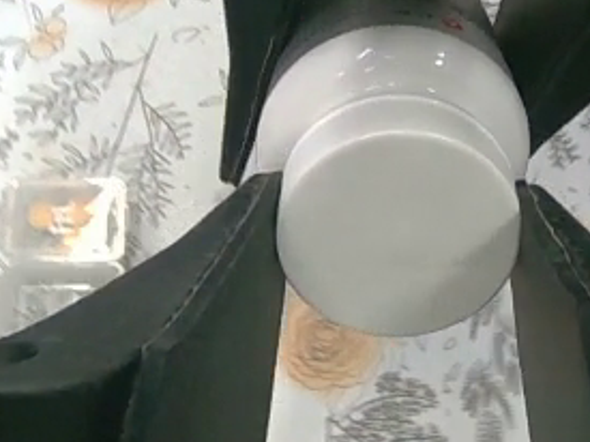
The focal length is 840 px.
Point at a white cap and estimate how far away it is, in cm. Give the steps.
Location: (397, 213)
Endpoints: (397, 95), (397, 335)
Size in the image = 335 - 95 = 240 px
Real size ~ 4.0 cm
Depth = focal length * real size / size in the image = 840 * 4.0 / 240 = 14.0 cm
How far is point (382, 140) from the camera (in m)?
0.12
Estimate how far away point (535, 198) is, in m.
0.13
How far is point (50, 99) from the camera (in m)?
0.31
